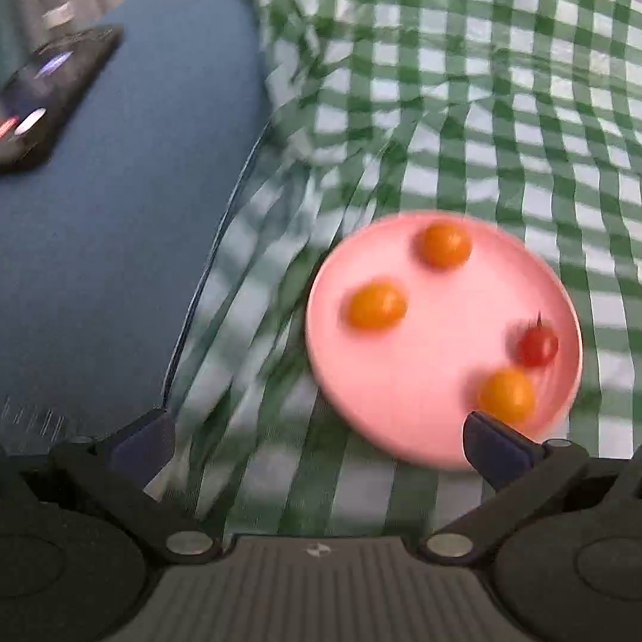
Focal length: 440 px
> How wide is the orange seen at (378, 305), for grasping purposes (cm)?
around 4.1 centimeters
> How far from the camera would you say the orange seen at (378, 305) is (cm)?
around 29.3 centimeters
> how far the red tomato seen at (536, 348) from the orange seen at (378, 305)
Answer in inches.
around 4.5 inches
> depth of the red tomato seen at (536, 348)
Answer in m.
around 0.278 meters
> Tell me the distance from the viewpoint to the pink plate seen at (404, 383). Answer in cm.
around 28.7 centimeters
